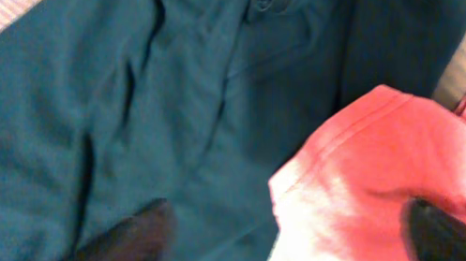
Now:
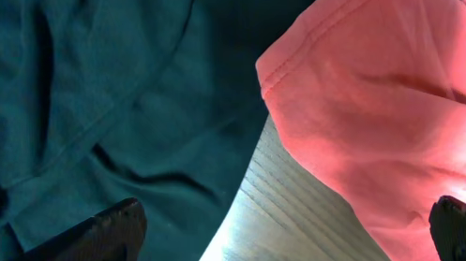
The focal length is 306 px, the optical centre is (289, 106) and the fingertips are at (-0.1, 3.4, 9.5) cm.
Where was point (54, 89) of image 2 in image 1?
[90, 201]
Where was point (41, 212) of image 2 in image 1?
out of view
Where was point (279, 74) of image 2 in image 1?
[292, 192]
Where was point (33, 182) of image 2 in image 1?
out of view
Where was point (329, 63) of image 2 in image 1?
[338, 180]
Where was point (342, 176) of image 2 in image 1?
out of view
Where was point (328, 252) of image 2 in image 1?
out of view
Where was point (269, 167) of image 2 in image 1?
out of view
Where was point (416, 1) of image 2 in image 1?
[418, 122]
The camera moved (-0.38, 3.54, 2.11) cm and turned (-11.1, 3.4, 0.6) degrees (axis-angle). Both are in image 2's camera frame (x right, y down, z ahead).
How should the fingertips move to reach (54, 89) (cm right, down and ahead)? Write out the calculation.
Same point in image 1: (90, 201)
Lens distortion: small
Corrected for the turn = (90, 201) rotated by (11.1, -3.4, -0.6) degrees = (73, 144)
Disparity in y = 144 - 89 = 55 px
Pixels from centre = 144 - 106 = 38 px
Depth = (focal length * move down - pixels from centre * move ahead) / disparity = (306 * 3.54 - 38 * 2.11) / 55 = (1083.24 - 80.18) / 55 = 1003.06 / 55 = 18.2 cm
Right of the camera ~ -14.2 cm
Down from the camera ~ -1.0 cm
Offset = (right, down, depth) - fingertips = (-14.2, -1.0, 18.2) - (-0.1, 3.4, 9.5) = (-14.1, -4.4, 8.7) cm
Between the fingers? no
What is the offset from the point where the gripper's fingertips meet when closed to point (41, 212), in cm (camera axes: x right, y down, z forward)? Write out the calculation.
Same point in image 1: out of view, so can't triangulate
Depth by eye ~ 18.6 cm
Right of the camera ~ -15.3 cm
Down from the camera ~ 6.6 cm
Offset = (right, down, depth) - fingertips = (-15.3, 6.6, 18.6) - (-0.1, 3.4, 9.5) = (-15.2, 3.2, 9.1) cm
Between the fingers? no
